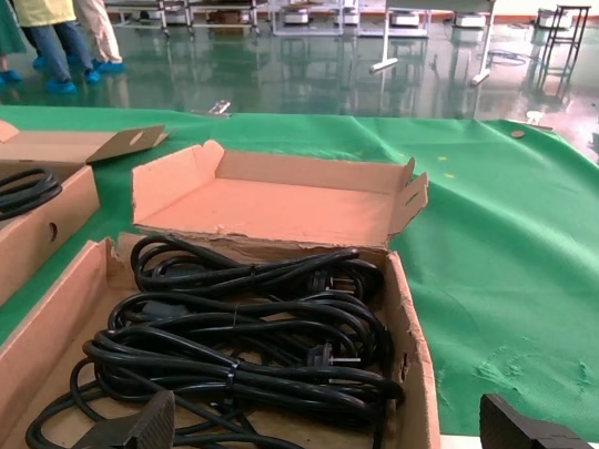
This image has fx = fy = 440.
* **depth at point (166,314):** 12 inches.
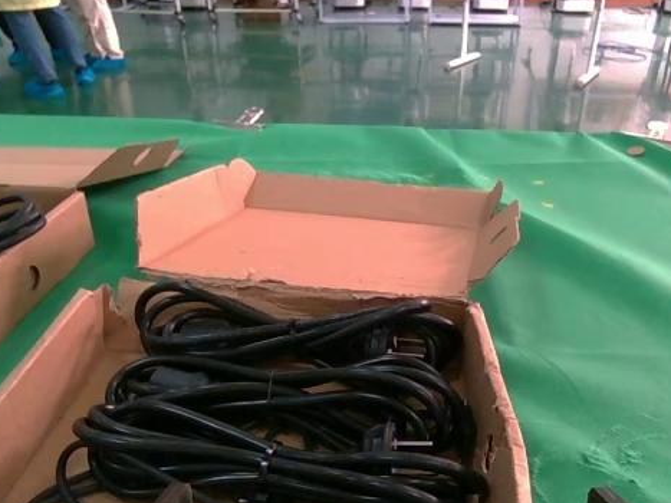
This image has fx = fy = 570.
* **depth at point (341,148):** 27 inches.
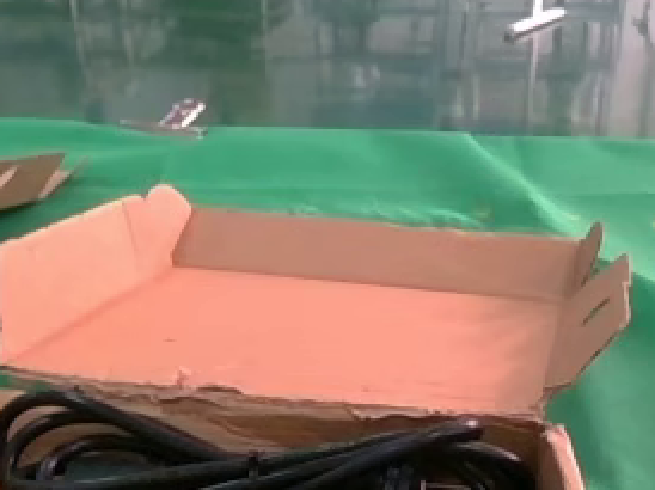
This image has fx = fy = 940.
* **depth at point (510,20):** 163 inches.
